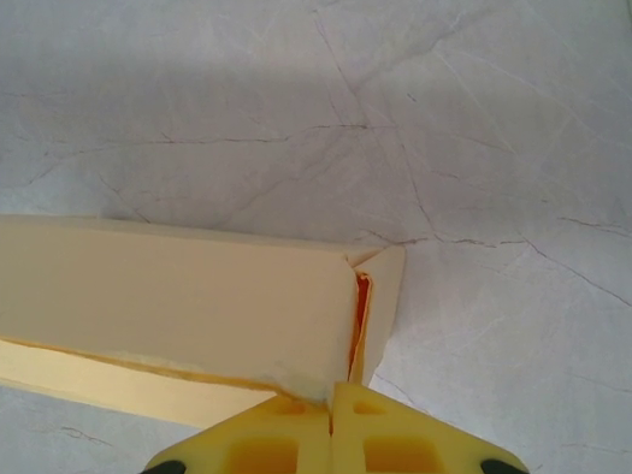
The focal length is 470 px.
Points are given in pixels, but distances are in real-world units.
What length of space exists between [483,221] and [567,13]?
0.088 meters

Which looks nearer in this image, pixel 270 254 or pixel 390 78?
pixel 270 254

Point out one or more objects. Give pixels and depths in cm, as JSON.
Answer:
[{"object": "box", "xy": [149, 290], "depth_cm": 10.0}]

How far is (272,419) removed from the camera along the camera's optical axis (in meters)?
0.076

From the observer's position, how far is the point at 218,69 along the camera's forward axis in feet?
0.737

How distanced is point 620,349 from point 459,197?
85 millimetres

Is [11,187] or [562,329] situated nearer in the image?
[562,329]

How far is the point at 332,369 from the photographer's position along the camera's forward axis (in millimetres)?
83

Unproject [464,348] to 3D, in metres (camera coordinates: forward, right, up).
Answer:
(0.197, 0.062, -0.047)

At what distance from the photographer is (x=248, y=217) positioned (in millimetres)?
222

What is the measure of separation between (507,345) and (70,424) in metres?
0.226

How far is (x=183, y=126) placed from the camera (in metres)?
0.231

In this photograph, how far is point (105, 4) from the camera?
241 millimetres

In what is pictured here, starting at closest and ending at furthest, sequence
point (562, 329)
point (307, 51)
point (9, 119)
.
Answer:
point (562, 329)
point (307, 51)
point (9, 119)

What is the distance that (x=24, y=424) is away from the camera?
0.263m

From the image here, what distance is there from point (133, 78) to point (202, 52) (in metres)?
0.040

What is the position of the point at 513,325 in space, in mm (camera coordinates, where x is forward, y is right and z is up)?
(192, 81, -36)

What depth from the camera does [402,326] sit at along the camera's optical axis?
204mm
